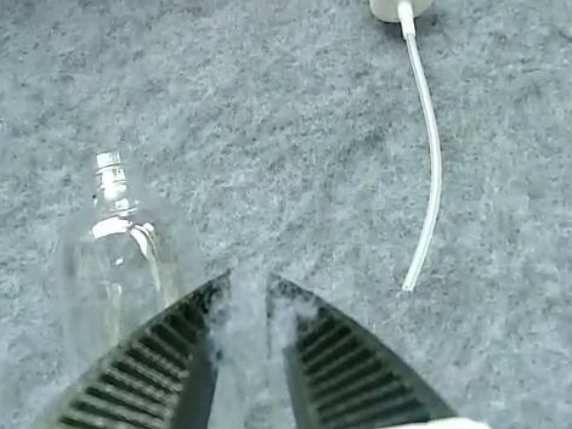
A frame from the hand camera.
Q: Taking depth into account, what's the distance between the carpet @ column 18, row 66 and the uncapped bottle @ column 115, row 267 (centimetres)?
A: 10.0 centimeters
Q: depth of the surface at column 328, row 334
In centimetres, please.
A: 11.1 centimeters
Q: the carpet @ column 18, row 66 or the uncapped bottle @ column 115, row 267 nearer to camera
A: the uncapped bottle
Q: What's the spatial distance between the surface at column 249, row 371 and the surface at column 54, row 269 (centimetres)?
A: 7.6 centimeters
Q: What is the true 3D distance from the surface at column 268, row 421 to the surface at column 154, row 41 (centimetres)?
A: 14.8 centimeters
